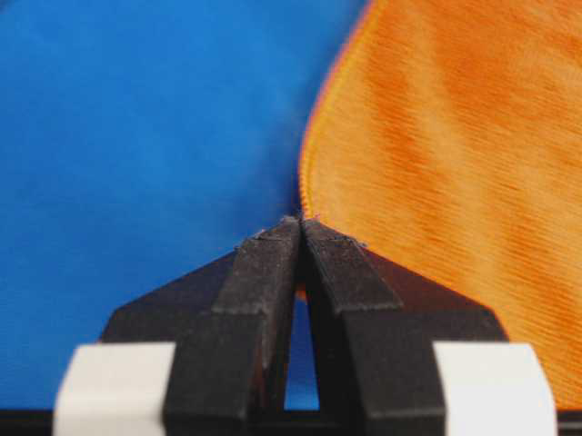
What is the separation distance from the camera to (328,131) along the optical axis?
0.218 metres

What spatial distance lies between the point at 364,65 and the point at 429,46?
27 millimetres

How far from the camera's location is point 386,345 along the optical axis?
7.2cm

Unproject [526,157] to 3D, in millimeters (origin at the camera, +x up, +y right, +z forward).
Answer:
(21, 91, 213)

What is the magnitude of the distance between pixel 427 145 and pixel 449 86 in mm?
28

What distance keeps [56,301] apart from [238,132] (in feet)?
0.292

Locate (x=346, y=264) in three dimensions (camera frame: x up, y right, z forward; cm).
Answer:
(-0.9, 1.2, 10.5)

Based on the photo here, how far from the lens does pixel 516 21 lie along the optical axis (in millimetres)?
230

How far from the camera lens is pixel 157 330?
76mm

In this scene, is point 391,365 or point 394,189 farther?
point 394,189

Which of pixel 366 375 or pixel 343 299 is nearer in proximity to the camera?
pixel 366 375

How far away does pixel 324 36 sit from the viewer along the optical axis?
0.765 feet

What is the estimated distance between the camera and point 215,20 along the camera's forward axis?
23.8 centimetres

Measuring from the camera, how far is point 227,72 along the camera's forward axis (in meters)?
0.229

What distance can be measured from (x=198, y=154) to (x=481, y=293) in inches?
4.42

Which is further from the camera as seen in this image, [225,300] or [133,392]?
[225,300]

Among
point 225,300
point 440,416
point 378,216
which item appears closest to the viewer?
point 440,416

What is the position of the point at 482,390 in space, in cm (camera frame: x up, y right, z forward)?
(-2.0, 2.2, 6.4)

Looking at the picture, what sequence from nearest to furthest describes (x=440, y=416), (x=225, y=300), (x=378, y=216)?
(x=440, y=416)
(x=225, y=300)
(x=378, y=216)

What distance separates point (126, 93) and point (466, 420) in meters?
0.198

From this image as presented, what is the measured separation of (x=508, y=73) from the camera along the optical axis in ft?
0.735

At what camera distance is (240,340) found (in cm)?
7.4

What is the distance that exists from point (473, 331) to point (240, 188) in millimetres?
145
